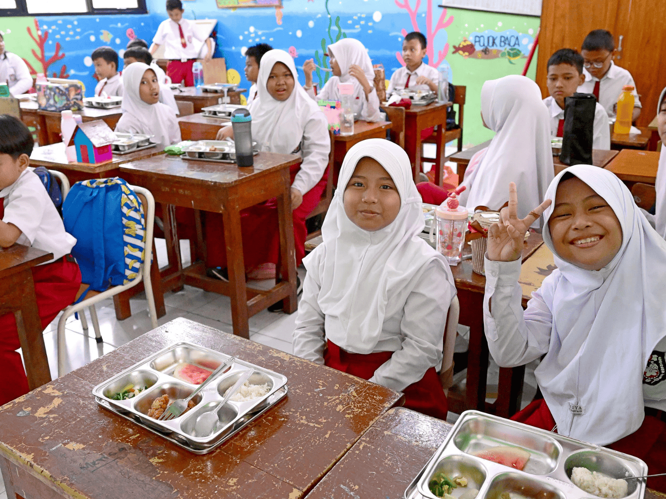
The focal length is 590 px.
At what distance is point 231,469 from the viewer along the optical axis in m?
1.01

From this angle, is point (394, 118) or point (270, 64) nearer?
point (270, 64)

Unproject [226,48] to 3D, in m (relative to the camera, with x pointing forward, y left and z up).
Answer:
(8.51, 1.54, 2.92)

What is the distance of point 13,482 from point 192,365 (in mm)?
407

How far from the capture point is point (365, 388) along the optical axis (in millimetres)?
1248

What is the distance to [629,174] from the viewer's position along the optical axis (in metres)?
2.82

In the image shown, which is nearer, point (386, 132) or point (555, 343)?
point (555, 343)

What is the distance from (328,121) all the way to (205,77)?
4.43 m

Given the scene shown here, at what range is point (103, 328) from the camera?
3156 mm

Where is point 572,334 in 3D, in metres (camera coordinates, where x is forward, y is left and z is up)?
(1.36, -0.56, -0.20)

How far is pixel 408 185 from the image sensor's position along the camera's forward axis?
1634 mm

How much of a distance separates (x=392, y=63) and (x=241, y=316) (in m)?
4.87

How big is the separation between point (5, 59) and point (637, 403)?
7504 millimetres

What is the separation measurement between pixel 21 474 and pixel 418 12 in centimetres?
648

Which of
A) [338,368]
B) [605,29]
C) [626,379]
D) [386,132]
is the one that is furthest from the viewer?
[605,29]

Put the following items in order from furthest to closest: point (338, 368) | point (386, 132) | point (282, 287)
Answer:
point (386, 132) > point (282, 287) > point (338, 368)

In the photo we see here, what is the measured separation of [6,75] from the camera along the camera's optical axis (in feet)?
22.3

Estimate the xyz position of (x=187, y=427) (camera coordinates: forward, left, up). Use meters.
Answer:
(1.11, 0.28, -0.34)

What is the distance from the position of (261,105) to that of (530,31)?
3.59 meters

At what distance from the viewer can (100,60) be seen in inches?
214

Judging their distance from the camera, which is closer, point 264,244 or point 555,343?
point 555,343

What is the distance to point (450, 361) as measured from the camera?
5.59 ft

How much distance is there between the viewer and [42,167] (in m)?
2.42
